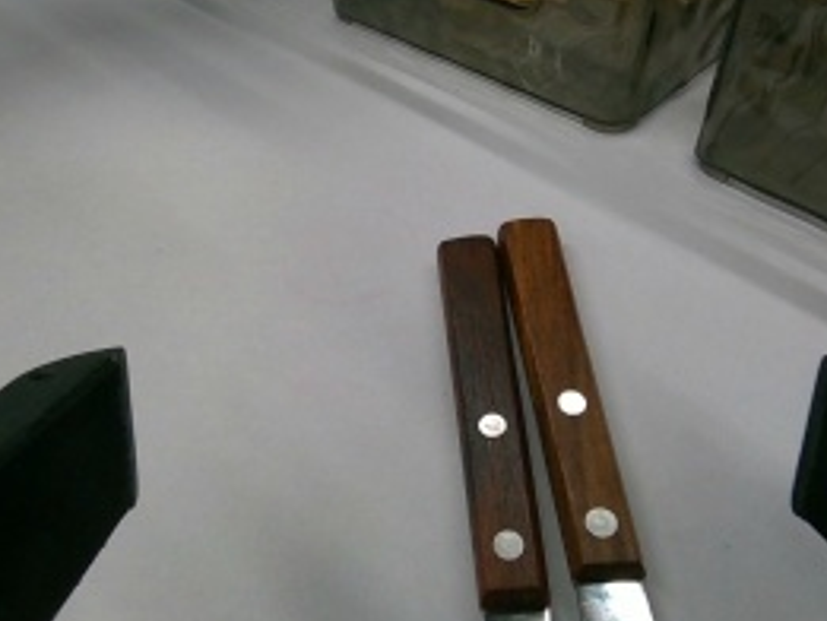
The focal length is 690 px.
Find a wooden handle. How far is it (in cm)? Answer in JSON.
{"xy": [502, 505], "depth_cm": 13.4}
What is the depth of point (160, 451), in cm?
16.2
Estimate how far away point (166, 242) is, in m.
0.212
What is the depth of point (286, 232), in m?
0.208
